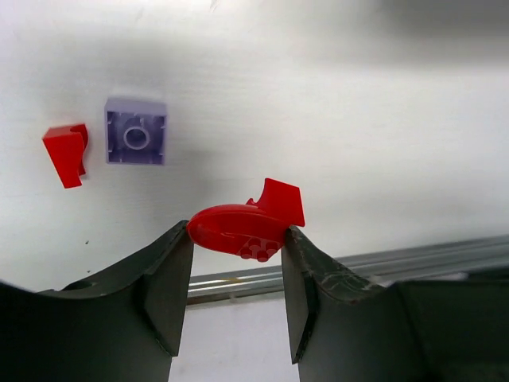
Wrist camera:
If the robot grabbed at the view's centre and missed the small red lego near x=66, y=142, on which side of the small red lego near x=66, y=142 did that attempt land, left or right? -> right
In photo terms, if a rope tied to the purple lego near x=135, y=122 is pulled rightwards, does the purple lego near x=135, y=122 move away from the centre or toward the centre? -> toward the centre
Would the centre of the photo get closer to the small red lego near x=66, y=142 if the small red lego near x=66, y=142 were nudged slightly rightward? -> yes
